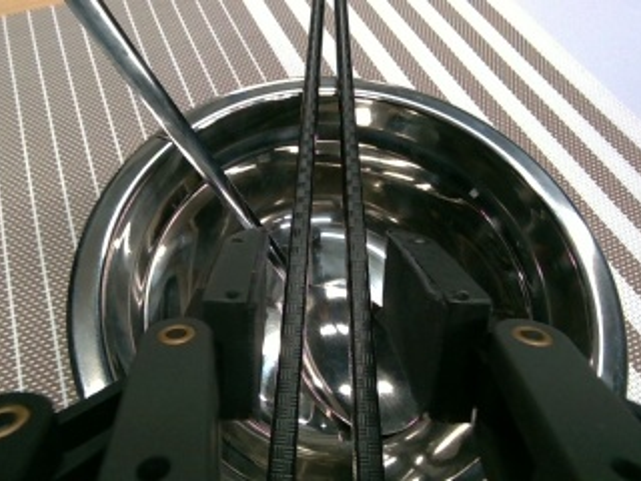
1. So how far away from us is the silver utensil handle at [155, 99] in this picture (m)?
0.123m
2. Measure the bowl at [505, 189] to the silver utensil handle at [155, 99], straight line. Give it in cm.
10.8cm
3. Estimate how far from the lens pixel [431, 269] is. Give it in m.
0.084m
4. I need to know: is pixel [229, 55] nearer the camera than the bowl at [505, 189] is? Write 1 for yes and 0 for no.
0
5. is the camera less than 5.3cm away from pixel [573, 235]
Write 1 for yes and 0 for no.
0
